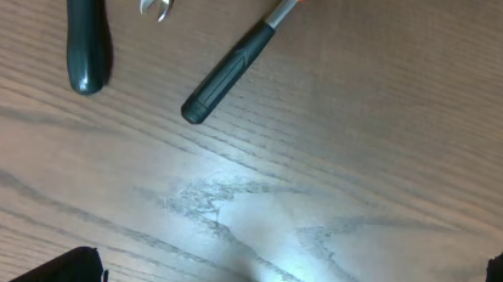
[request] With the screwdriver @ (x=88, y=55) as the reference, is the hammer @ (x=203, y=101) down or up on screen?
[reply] Down
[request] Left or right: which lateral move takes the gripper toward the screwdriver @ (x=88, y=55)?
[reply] Left
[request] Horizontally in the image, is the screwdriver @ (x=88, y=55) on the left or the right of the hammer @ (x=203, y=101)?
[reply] Left
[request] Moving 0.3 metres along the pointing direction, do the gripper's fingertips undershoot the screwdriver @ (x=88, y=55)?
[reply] Nope
